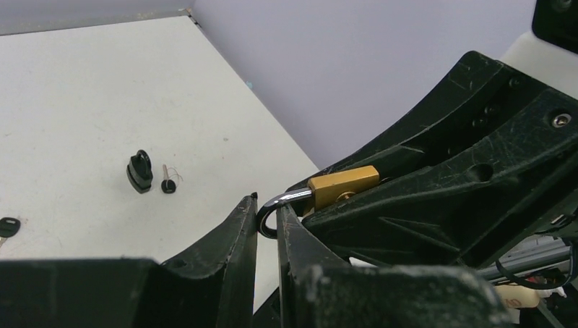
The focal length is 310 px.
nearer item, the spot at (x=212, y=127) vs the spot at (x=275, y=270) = The spot at (x=275, y=270)
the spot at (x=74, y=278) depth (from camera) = 3.2 centimeters
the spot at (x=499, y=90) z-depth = 14.3 centimeters
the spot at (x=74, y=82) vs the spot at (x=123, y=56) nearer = The spot at (x=74, y=82)
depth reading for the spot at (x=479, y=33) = 58.0 centimeters
